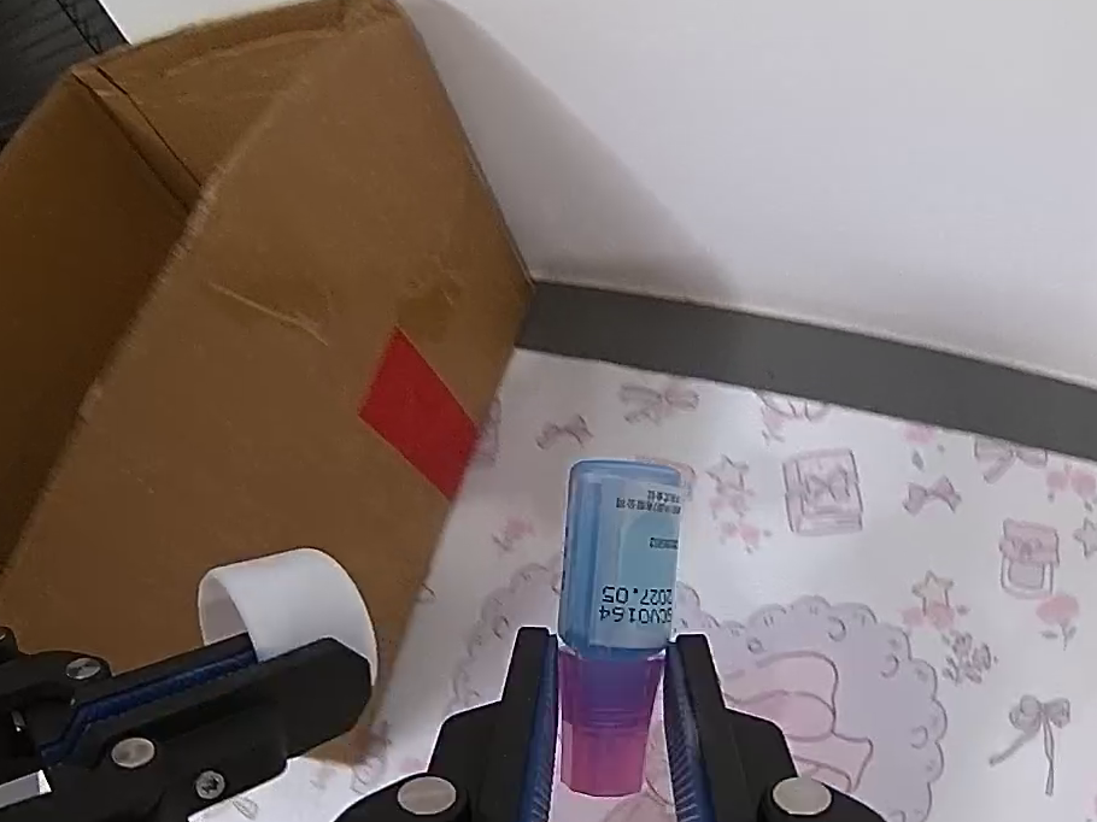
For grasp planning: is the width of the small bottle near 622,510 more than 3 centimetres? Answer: no
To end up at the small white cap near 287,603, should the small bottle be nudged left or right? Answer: left
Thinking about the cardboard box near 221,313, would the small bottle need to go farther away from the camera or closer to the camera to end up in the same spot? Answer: farther
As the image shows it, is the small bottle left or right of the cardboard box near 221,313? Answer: right
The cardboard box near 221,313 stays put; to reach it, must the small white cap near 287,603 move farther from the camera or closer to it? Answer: farther
